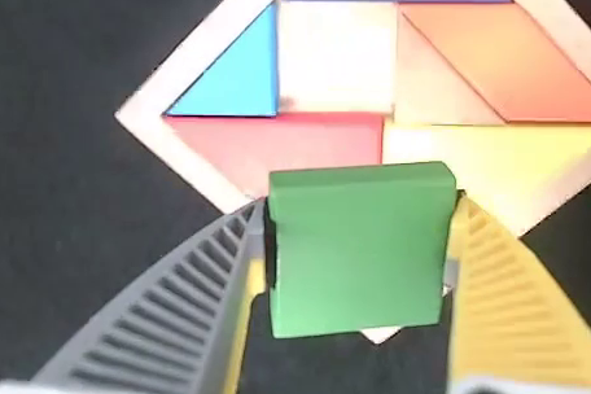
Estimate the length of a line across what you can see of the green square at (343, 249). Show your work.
Actual span ~ 3.4 cm
Opposite edges: (276, 254), (444, 244)
Apparent span = sqrt((444 - 276)**2 + (254 - 244)**2) = 168 px
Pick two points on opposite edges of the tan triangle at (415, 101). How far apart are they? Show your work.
Actual span ~ 2.3 cm
Opposite edges: (395, 120), (452, 67)
Apparent span = sqrt((452 - 395)**2 + (120 - 67)**2) = 78 px
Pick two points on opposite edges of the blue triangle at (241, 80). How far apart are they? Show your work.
Actual span ~ 2.4 cm
Opposite edges: (219, 58), (275, 112)
Apparent span = sqrt((275 - 219)**2 + (112 - 58)**2) = 78 px
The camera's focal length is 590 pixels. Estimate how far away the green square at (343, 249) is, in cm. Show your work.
Depth = focal length * actual span / apparent span = 590 * 3.4 / 168 = 11.9 cm
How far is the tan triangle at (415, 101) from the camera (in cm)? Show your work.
Depth = focal length * actual span / apparent span = 590 * 2.3 / 78 = 17.4 cm
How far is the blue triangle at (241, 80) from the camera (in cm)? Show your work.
Depth = focal length * actual span / apparent span = 590 * 2.4 / 78 = 18.2 cm
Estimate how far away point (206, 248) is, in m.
0.110
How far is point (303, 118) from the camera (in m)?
0.182
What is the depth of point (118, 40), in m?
0.182
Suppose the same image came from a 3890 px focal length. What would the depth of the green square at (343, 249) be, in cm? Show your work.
Depth = focal length * actual span / apparent span = 3890 * 3.4 / 168 = 78.7 cm
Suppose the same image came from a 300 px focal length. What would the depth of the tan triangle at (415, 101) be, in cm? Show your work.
Depth = focal length * actual span / apparent span = 300 * 2.3 / 78 = 8.8 cm
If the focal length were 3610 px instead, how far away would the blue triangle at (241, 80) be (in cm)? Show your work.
Depth = focal length * actual span / apparent span = 3610 * 2.4 / 78 = 111.1 cm
